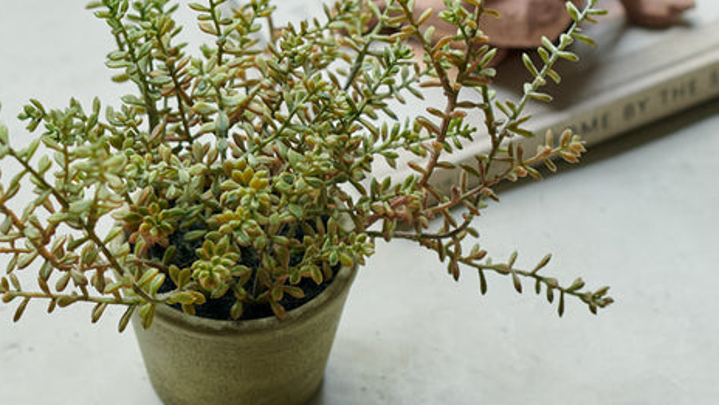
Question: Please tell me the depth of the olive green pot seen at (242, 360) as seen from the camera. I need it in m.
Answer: 1.033

